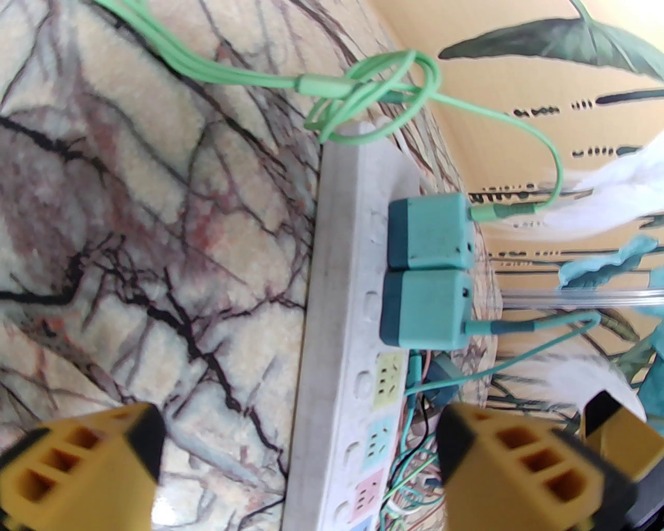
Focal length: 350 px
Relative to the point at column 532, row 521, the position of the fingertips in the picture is higher.
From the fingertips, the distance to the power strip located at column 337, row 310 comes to 7.9 centimeters.
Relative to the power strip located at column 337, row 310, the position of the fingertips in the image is lower.
